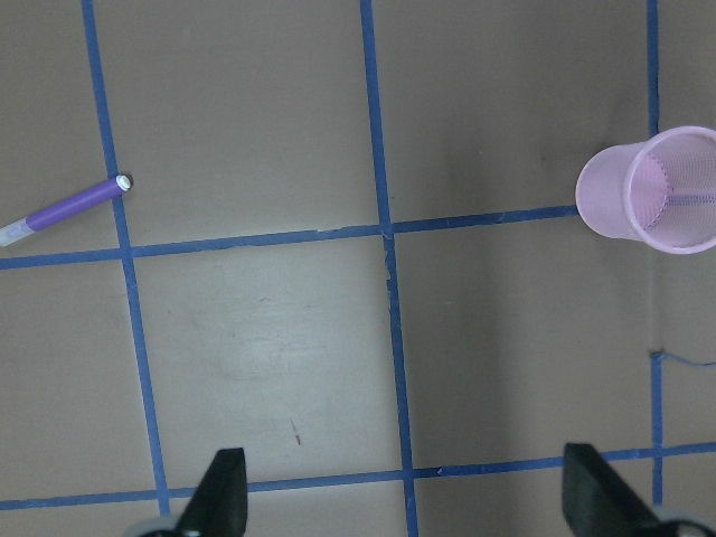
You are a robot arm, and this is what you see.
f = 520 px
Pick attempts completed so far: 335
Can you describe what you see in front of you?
A purple marker and a pink mesh cup lie on a grey surface marked with a grid of blue tape, with dark gripper tips at the bottom edge.

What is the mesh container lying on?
The taped grey surface

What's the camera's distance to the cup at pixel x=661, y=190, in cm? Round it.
roughly 46 cm

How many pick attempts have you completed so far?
335 pick attempts

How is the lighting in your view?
It is fairly dim and even, with soft shadows.

